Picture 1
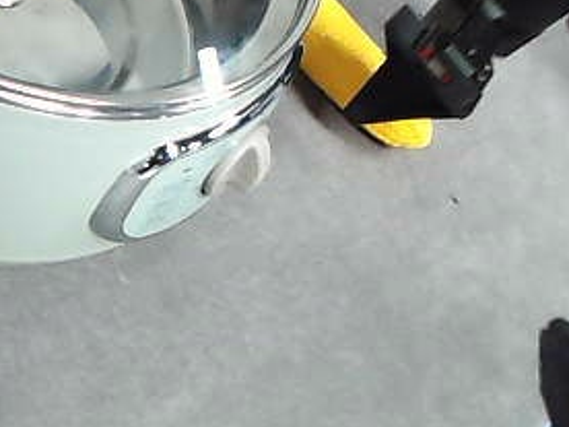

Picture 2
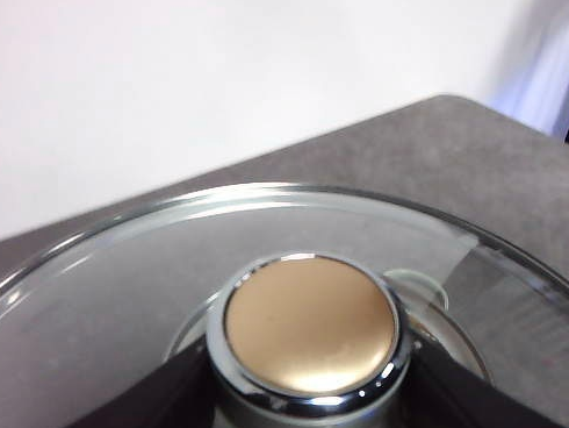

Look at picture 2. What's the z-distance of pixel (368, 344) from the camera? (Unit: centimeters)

9.9cm

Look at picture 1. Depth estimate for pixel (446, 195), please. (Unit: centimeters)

57.8cm

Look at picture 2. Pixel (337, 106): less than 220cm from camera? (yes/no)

yes

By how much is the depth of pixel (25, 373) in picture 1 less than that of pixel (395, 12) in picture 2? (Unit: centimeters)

52.2cm

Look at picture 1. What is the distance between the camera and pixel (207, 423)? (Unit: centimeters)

42.7cm

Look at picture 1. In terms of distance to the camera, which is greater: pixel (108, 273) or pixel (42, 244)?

pixel (108, 273)

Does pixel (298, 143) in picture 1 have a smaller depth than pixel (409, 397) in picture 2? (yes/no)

no

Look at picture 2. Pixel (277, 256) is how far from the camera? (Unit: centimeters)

11.8cm

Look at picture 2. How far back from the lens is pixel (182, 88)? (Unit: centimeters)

74.7cm

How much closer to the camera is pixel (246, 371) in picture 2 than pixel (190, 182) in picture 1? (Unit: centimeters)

27.6cm

